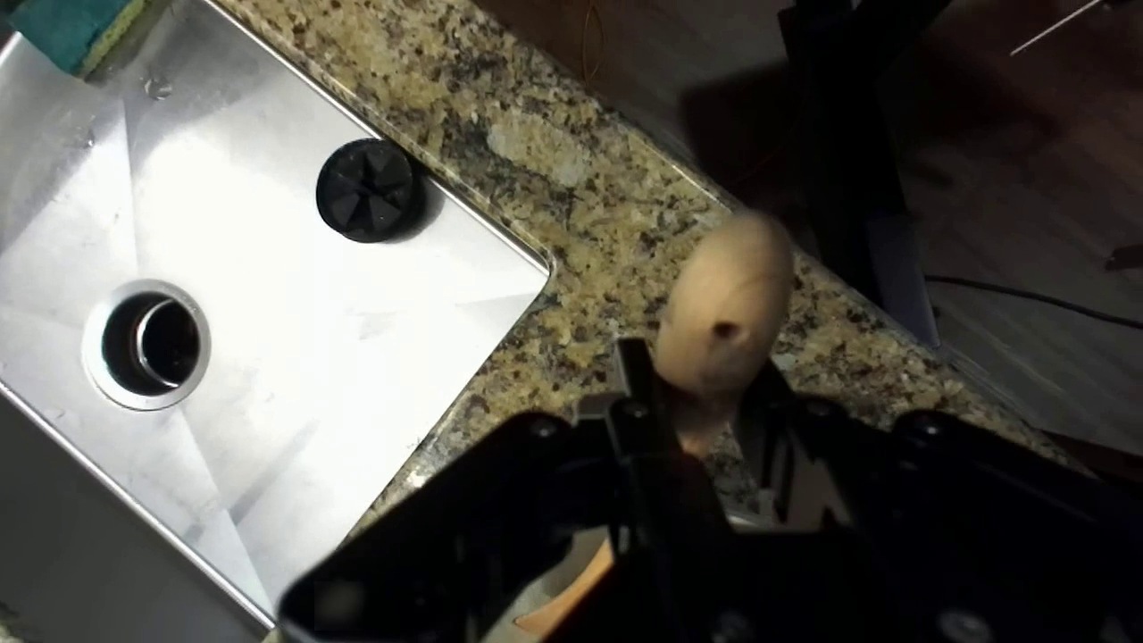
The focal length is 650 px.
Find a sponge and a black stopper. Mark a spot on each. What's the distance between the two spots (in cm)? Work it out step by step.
Sponge: at (73, 28), depth ≈ 54.0 cm
Black stopper: at (367, 181), depth ≈ 51.9 cm
Gap in the image plane ≈ 28.1 cm
Depth gap = 54.0 - 51.9 = 2.1 cm
Straight-line distance = √(gap in the image plane² + depth gap²) = √(28.1² + 2.1²) = 28.2 cm
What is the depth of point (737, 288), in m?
0.131
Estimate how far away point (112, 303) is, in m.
0.568
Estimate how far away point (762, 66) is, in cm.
118.9
